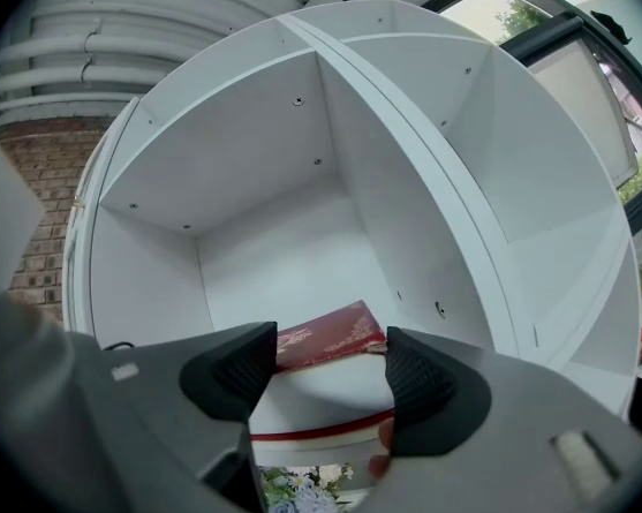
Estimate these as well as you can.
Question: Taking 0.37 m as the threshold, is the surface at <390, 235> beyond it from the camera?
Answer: No.

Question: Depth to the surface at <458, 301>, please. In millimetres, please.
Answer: 87 mm.

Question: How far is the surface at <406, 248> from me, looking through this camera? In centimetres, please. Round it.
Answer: 15 cm.

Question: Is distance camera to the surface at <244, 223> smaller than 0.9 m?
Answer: Yes.

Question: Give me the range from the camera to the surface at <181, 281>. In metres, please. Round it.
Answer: 0.32 m.

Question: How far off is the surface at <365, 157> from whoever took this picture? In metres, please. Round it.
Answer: 0.15 m.

